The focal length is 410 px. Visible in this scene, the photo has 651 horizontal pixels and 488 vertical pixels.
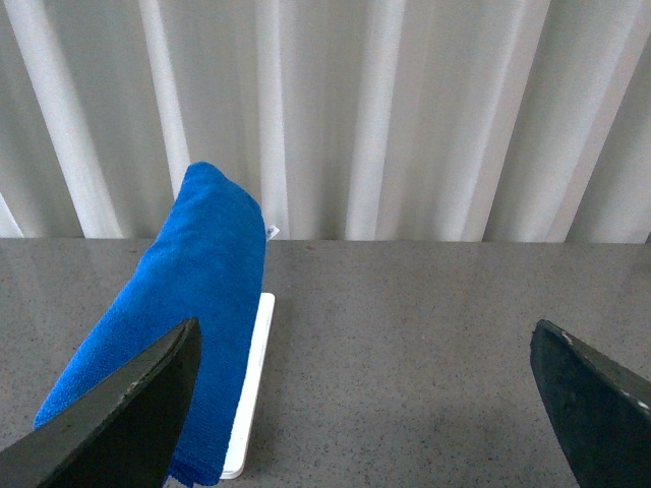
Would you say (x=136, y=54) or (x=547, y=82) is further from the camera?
(x=547, y=82)

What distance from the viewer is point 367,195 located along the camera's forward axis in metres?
0.65

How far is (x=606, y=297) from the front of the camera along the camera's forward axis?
0.59m

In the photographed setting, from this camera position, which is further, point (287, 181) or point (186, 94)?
point (287, 181)

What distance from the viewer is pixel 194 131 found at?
0.58 metres

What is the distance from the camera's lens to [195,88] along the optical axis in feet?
1.82

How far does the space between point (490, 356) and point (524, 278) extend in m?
0.20

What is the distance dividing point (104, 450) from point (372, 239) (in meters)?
0.65

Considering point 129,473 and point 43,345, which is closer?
point 129,473

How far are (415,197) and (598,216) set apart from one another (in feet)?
1.13

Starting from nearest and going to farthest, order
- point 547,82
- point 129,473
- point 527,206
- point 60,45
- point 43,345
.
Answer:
point 129,473 → point 43,345 → point 60,45 → point 547,82 → point 527,206

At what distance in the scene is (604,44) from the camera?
1.763 ft

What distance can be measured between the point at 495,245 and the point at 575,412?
0.67 meters

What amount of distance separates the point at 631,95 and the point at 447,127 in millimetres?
282

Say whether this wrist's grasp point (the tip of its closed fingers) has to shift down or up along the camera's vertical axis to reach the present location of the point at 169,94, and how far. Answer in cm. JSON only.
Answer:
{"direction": "up", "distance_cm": 23.0}

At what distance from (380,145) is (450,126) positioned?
0.403 feet

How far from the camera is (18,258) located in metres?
0.62

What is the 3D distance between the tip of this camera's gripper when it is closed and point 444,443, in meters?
0.33

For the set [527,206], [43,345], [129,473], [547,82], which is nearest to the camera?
[129,473]

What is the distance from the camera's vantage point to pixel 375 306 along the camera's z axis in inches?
21.49

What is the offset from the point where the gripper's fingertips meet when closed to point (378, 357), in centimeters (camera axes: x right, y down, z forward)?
(5.3, 10.2, 36.4)

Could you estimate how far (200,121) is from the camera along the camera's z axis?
0.58m

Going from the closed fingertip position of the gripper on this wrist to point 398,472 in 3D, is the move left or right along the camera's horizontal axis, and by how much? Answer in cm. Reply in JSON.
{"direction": "right", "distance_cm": 5.5}

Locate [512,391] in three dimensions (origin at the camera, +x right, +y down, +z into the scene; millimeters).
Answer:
(200, 152, 432)

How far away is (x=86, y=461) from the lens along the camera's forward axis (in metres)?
0.06

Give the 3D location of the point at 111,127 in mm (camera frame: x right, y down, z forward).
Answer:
(-316, -181, 595)

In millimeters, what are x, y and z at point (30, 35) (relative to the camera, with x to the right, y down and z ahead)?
(-367, -268, 501)
